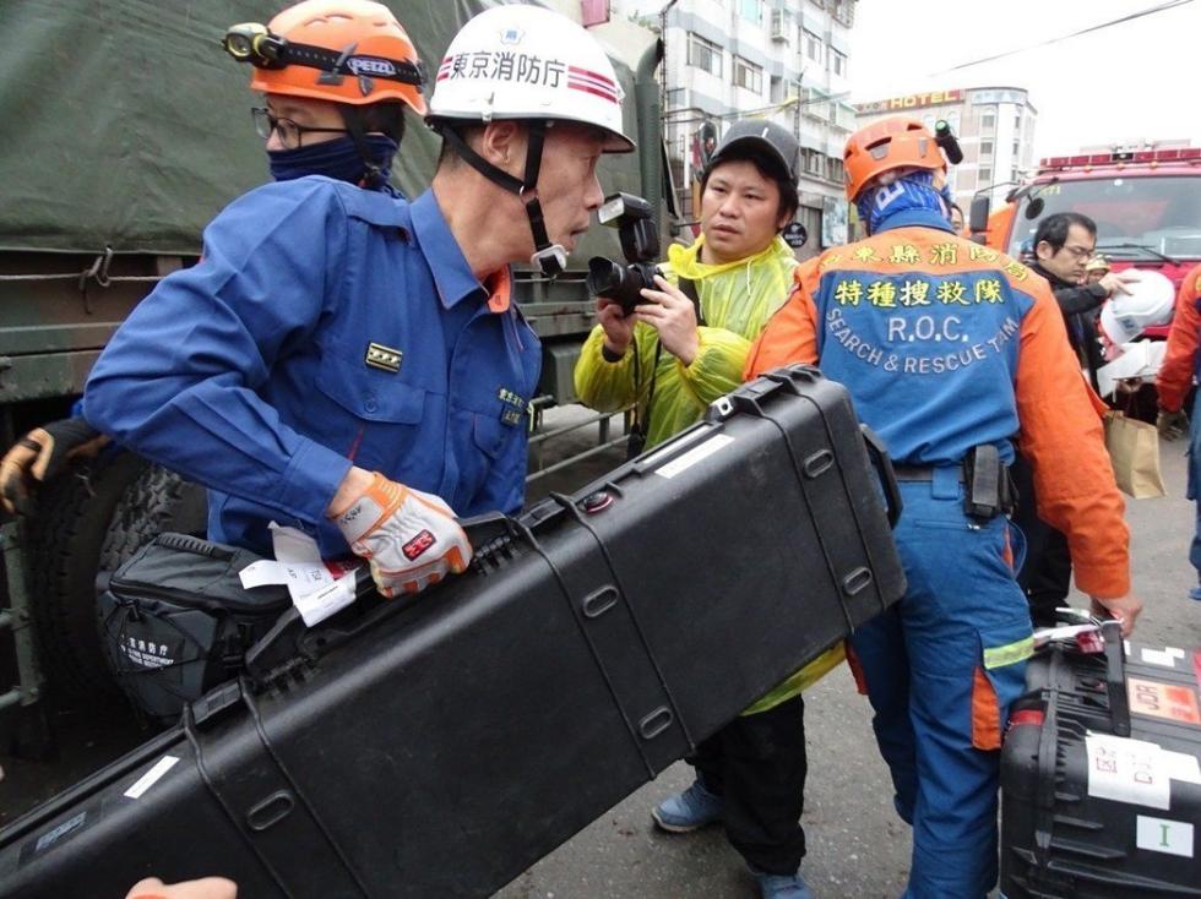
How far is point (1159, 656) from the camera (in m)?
1.91
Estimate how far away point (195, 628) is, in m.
1.26
